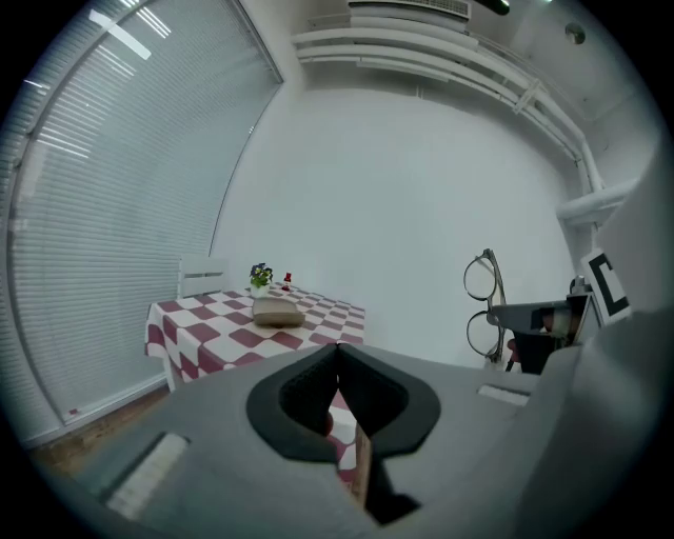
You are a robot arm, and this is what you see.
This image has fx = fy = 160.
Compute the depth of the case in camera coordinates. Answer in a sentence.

The case sits 0.476 m from the camera.

